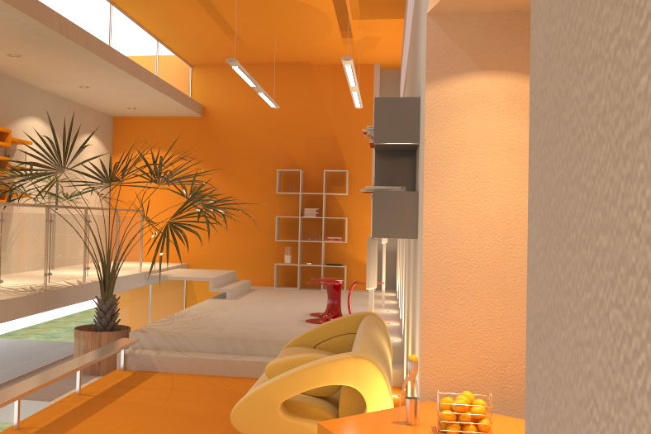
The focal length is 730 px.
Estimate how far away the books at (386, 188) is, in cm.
433.7
